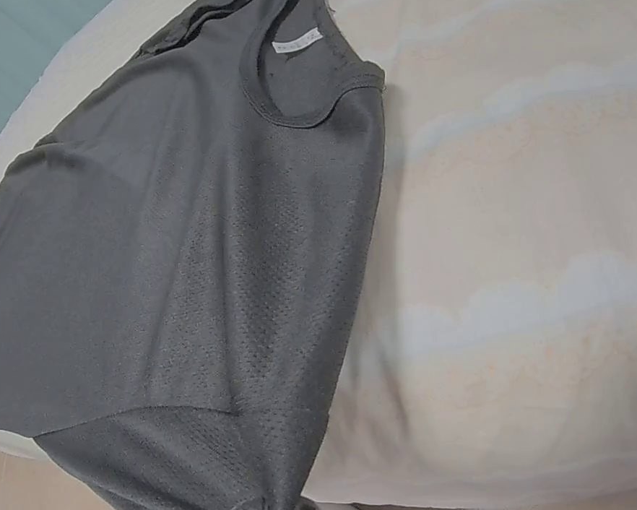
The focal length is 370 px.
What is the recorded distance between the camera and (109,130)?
0.32 m

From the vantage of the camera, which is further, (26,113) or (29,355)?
(26,113)

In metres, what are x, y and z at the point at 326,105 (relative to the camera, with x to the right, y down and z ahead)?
(0.005, -0.071, 0.175)

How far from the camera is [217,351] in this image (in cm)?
13.2

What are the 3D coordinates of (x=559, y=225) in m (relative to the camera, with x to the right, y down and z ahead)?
(0.075, -0.011, 0.108)

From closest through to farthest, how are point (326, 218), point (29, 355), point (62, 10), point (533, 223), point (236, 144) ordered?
point (533, 223), point (326, 218), point (236, 144), point (29, 355), point (62, 10)

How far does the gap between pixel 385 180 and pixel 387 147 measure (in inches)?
0.71

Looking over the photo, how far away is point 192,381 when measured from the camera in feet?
0.43

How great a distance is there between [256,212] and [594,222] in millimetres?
122

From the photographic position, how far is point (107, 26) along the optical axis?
0.79 meters

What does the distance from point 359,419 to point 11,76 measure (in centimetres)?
256.1

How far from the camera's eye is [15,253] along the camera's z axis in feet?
1.00

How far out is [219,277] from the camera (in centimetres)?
14.7

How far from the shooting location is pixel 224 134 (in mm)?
198

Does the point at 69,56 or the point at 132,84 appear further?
the point at 69,56

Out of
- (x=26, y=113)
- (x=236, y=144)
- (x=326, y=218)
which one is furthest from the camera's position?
(x=26, y=113)

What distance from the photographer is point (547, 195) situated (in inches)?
4.51

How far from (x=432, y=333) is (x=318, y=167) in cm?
8.2

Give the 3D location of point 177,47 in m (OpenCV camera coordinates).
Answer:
(-0.137, -0.216, 0.345)

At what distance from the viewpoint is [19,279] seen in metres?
0.27

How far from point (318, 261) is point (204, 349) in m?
0.06

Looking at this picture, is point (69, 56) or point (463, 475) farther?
point (69, 56)

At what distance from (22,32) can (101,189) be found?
210.1 centimetres
